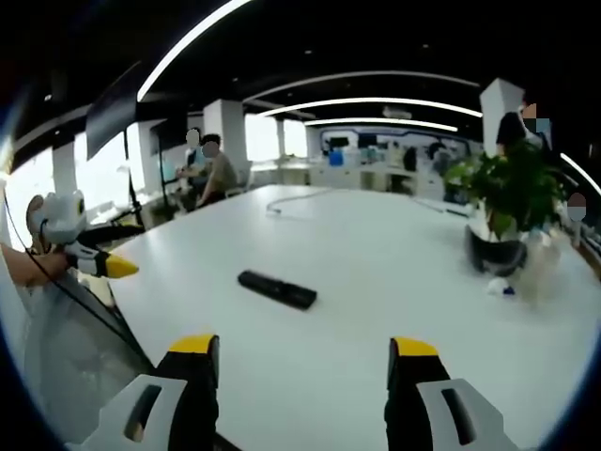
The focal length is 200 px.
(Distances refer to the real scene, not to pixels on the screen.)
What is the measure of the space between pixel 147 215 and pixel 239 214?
1646 millimetres

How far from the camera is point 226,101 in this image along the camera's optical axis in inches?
104.87

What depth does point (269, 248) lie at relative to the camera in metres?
0.482

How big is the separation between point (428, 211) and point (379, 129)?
15.342ft

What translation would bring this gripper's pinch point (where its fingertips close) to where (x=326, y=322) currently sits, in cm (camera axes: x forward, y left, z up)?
(13.7, -2.3, -6.1)

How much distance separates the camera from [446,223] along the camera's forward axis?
577mm

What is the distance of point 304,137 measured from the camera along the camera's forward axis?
500.8 centimetres

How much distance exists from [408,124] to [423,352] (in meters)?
5.443

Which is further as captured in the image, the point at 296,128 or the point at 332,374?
the point at 296,128

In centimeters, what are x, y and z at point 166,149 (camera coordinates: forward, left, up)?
(134.6, 121.9, 82.3)

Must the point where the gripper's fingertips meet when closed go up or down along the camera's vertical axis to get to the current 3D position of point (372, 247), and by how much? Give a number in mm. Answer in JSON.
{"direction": "up", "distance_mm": 40}

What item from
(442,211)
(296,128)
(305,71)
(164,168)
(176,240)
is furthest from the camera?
(296,128)

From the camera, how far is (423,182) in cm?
208.6

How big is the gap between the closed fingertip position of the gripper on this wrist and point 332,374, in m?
0.117

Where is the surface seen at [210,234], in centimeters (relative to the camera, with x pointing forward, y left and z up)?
(58.8, 29.1, 2.1)

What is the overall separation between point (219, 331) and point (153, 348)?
0.375ft

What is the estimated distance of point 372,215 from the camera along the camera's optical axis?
0.661 metres

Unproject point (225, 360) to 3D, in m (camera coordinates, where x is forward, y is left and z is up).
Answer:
(0.205, 0.096, -0.151)

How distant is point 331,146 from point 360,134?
0.888 metres

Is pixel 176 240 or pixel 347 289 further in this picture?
pixel 176 240

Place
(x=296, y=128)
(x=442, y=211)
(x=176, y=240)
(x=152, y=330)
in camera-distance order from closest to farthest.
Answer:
(x=152, y=330), (x=176, y=240), (x=442, y=211), (x=296, y=128)

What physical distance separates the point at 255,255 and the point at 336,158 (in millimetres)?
2920

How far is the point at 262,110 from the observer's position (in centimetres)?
382.8

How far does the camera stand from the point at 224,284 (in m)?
0.355

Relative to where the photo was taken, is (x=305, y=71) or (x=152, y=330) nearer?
(x=152, y=330)

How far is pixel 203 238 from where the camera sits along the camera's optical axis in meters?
0.563

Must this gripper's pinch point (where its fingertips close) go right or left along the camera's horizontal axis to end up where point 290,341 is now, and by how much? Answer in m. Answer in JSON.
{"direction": "left", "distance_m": 0.026}
